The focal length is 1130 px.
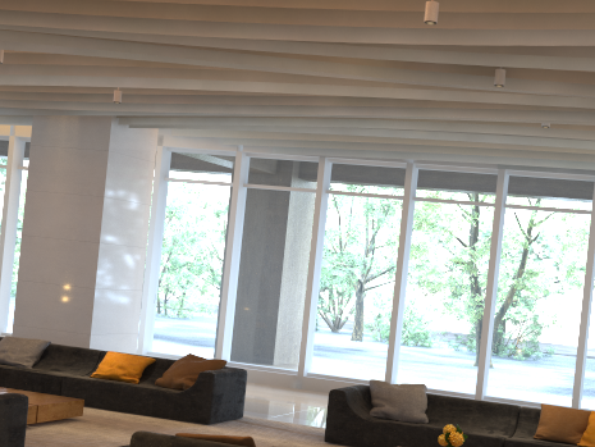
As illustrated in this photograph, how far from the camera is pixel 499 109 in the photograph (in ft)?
37.3

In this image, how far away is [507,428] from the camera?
1158 centimetres

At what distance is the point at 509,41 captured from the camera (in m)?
7.96

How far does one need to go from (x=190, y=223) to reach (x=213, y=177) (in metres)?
0.82

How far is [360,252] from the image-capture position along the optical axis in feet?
55.9

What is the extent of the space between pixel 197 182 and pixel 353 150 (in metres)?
2.82

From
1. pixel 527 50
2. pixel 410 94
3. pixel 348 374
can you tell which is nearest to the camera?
pixel 527 50

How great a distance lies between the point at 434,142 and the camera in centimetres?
1554

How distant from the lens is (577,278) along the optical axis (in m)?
15.7

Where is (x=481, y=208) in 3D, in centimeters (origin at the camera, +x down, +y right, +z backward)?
(-22, 267, -1636)

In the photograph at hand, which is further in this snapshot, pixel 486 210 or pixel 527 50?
pixel 486 210

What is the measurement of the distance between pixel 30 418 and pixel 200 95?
4.37 metres

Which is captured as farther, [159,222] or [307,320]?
[159,222]

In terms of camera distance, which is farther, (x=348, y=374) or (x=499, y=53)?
(x=348, y=374)

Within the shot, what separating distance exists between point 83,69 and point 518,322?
7230 mm

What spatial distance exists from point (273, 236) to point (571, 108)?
7.44 meters

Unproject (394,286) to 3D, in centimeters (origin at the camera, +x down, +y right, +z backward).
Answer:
(92, 143, -1654)

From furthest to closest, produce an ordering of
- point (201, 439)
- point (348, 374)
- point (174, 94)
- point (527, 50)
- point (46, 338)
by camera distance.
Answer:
point (348, 374), point (46, 338), point (174, 94), point (527, 50), point (201, 439)

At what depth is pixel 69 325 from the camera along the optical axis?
51.6ft

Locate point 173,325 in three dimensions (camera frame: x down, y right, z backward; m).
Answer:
(1.63, -1.96, -18.13)

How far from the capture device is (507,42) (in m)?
7.96

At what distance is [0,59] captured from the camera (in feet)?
37.6

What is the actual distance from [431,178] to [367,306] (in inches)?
83.8
